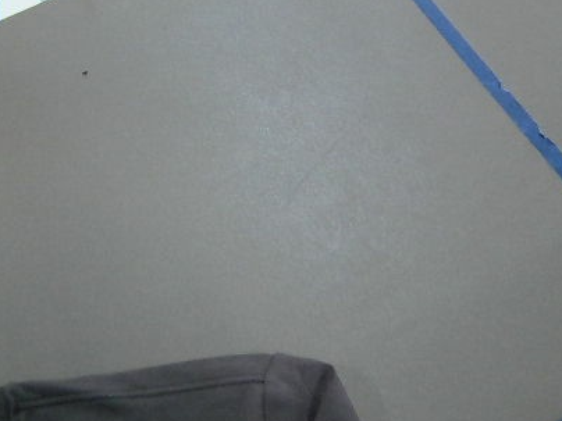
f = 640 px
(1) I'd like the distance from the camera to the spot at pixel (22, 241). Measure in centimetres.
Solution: roughly 37.4 centimetres
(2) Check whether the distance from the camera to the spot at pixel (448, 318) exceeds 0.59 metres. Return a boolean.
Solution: false
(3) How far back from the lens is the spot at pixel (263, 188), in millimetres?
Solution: roughly 369 millimetres
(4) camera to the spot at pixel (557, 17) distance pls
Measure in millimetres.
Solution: roughly 399 millimetres
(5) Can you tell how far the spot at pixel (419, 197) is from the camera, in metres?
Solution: roughly 0.352 metres
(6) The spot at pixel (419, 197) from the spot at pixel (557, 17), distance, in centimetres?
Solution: roughly 15.6 centimetres
